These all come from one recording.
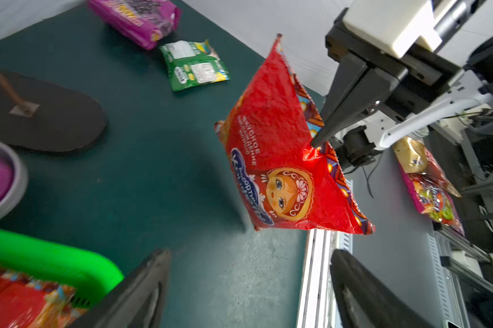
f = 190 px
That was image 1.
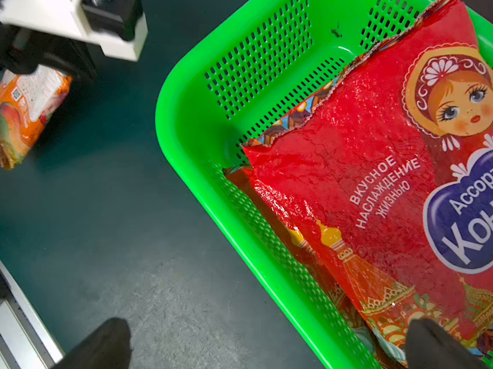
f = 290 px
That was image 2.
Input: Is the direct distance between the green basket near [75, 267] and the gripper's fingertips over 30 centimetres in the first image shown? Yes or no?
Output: No.
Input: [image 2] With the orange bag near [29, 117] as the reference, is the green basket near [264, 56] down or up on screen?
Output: up
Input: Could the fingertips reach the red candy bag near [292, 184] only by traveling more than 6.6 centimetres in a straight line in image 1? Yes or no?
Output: Yes.
